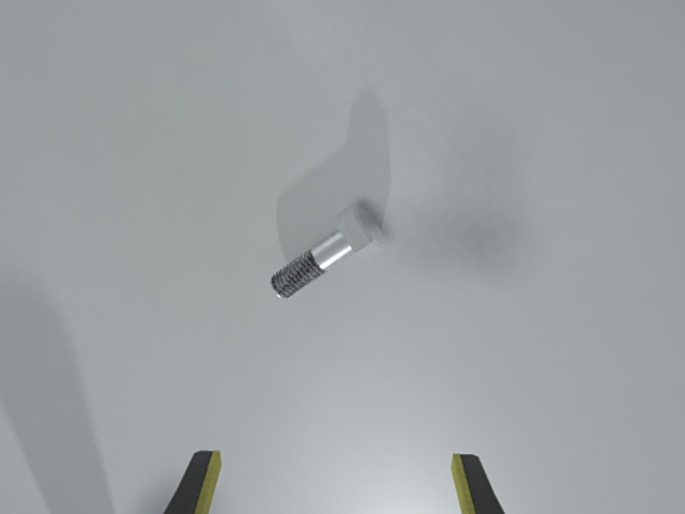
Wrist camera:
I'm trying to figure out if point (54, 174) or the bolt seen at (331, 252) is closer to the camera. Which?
bolt seen at (331, 252)

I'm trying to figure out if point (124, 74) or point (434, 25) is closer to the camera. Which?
point (434, 25)

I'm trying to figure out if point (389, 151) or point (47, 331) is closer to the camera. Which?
point (389, 151)

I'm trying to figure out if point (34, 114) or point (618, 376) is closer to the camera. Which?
point (618, 376)

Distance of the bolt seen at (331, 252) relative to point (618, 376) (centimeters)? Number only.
16.0

